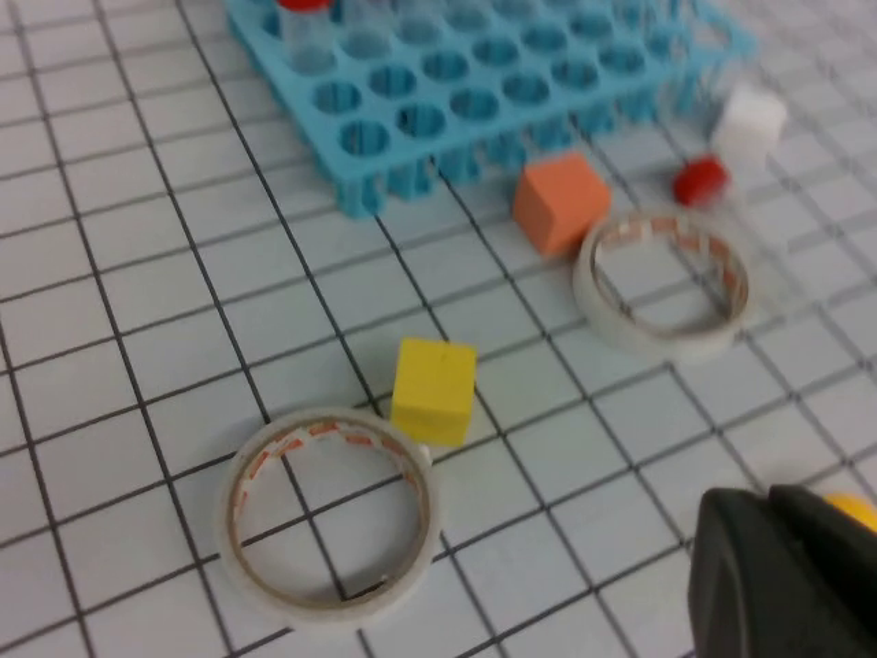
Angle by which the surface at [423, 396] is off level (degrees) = 4°
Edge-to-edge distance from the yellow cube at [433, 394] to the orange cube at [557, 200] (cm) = 9.6cm
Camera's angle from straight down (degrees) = 35°
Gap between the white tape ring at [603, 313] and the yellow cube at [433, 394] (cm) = 8.6cm
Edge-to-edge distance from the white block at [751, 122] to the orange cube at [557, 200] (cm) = 11.1cm
